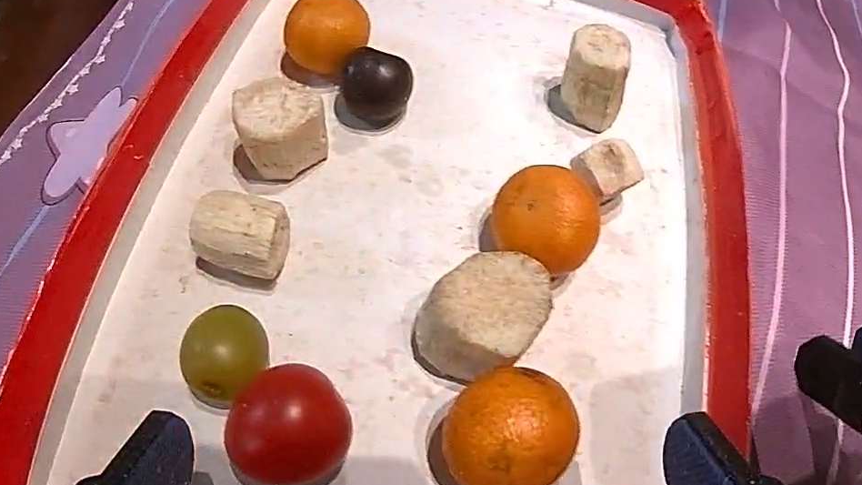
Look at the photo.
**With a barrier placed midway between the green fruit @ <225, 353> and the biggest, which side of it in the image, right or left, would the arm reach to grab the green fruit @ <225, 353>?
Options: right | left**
left

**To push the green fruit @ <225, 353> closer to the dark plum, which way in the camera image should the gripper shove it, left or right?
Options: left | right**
right

